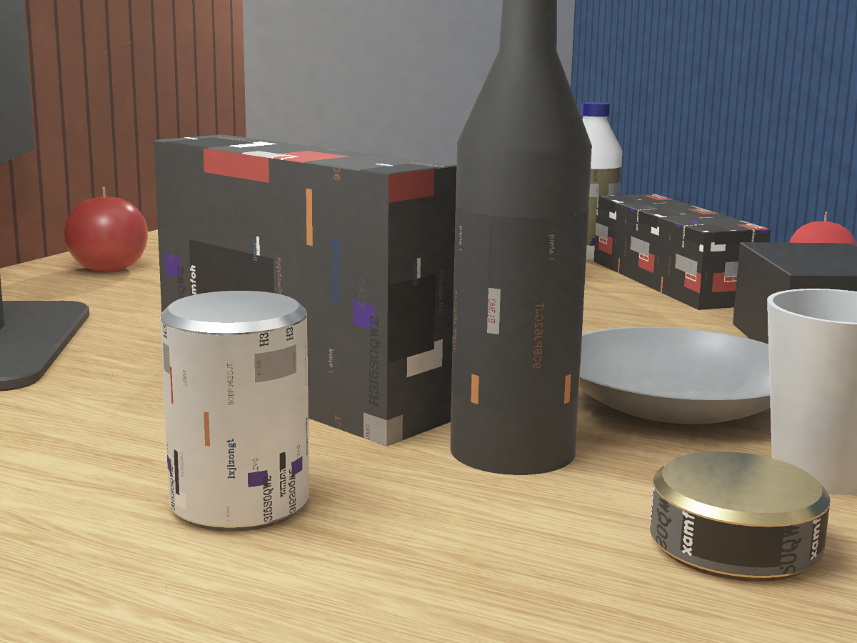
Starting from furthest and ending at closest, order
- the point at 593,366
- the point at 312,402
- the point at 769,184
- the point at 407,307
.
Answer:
the point at 769,184 → the point at 593,366 → the point at 312,402 → the point at 407,307

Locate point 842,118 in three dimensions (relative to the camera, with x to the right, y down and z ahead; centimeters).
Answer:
(129.4, -63.3, 355.3)

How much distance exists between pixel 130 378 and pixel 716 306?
0.53m

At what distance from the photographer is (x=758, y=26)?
3793mm

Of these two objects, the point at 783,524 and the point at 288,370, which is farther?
the point at 288,370

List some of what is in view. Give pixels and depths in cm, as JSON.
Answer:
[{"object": "can", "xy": [739, 516], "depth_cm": 52.7}, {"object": "bowl", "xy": [675, 374], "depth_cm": 82.5}]

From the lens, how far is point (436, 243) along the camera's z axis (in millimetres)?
694

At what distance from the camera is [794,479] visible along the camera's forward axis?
1.860ft

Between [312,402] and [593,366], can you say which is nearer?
[312,402]

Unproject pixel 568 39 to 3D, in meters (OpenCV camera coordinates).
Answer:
(0.565, -1.140, 4.601)

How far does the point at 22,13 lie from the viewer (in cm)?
106.7

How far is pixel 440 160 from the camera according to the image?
4417 mm

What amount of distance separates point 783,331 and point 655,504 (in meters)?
0.13

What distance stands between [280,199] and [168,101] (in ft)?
2.28

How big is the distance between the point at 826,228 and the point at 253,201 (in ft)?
2.09

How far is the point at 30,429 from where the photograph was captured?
28.11 inches

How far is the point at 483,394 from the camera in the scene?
2.128 ft

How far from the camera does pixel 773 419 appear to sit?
65.3 centimetres
